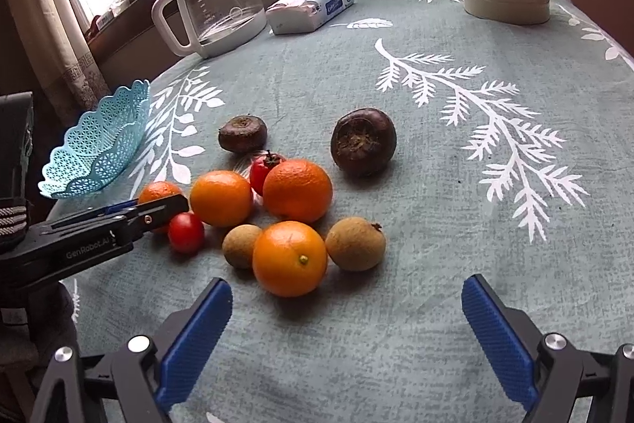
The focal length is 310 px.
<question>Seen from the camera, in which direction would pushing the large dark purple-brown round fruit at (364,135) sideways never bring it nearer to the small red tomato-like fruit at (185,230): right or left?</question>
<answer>right</answer>
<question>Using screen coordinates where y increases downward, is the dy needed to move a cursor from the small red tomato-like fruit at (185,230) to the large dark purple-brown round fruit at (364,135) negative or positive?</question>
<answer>negative</answer>
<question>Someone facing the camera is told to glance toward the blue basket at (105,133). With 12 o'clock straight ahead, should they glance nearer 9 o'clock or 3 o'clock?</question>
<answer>3 o'clock</answer>
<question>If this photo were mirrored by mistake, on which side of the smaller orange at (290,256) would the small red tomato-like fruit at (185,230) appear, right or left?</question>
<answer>right</answer>
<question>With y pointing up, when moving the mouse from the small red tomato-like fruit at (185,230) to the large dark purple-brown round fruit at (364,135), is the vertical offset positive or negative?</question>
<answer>positive</answer>
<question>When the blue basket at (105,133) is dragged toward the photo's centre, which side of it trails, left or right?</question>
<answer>left</answer>
